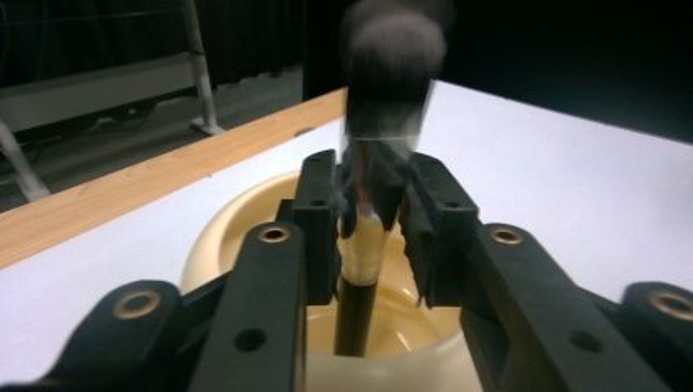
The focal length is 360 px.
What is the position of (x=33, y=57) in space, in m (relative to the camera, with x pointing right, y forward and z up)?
(-1.064, 1.198, 0.471)

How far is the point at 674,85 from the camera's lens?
553 millimetres

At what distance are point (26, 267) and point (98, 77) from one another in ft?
4.764

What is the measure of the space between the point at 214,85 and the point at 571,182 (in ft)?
7.360

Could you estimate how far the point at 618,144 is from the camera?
0.407 m

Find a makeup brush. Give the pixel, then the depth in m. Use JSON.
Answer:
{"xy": [384, 106], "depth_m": 0.089}

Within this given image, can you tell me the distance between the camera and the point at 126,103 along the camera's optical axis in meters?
1.467

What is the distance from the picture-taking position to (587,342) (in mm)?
51

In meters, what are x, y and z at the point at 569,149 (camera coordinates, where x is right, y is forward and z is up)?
(0.247, 0.391, 0.052)

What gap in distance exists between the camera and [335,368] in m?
0.074

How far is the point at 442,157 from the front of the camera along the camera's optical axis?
36.1cm

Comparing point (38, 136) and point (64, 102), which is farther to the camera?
point (38, 136)

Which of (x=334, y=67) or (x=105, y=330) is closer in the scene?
(x=105, y=330)

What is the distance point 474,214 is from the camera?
0.257 ft

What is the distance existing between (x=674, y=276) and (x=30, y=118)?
5.560ft

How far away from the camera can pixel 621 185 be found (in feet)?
1.097

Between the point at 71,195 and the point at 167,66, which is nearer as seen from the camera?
the point at 71,195

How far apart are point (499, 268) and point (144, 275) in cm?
22.1
